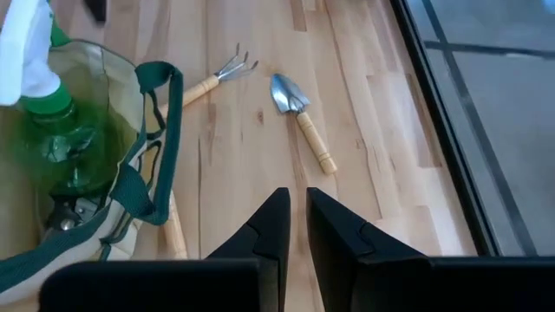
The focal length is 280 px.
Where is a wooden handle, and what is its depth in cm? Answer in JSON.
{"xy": [318, 147], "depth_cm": 37.9}
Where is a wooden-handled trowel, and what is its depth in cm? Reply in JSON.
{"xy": [291, 100], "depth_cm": 40.8}
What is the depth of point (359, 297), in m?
0.061
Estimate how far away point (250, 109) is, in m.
0.396
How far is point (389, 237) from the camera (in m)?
0.070
